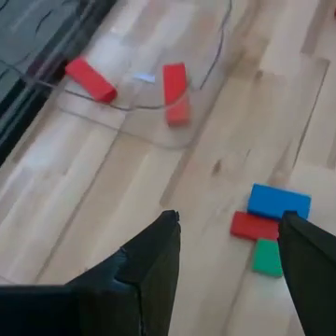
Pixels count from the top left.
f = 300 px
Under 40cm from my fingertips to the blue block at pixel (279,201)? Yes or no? yes
